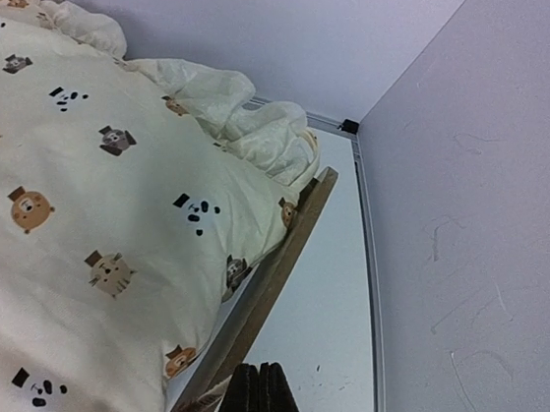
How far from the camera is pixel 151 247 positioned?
0.686 ft

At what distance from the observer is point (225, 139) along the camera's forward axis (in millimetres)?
346

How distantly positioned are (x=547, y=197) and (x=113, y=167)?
40.7 cm

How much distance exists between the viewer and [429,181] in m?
0.459

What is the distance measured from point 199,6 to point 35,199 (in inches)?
15.74

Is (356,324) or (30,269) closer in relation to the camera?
(30,269)

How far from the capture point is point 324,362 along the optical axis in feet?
1.299

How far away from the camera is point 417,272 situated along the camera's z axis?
1.446 feet

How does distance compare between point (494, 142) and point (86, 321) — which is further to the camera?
point (494, 142)

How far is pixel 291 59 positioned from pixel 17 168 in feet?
1.527

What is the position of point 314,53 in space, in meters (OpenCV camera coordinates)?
(0.067, -0.254, 0.523)

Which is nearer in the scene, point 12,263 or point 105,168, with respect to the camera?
point 12,263

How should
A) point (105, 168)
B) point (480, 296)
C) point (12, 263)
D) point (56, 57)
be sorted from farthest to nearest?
1. point (480, 296)
2. point (56, 57)
3. point (105, 168)
4. point (12, 263)

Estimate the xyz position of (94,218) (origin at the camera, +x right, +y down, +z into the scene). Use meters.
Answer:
(-0.115, 0.008, 0.195)

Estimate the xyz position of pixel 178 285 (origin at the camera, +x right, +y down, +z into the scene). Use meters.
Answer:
(-0.063, 0.052, 0.210)

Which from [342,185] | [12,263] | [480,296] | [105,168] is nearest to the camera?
[12,263]

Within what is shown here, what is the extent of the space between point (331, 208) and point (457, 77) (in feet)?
0.933

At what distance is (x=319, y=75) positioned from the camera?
22.19 inches

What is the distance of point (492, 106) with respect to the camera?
0.367m

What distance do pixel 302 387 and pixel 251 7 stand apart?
529 mm

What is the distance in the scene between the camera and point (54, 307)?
15.7 centimetres

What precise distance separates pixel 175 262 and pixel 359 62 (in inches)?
18.88

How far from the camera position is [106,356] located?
0.165 metres
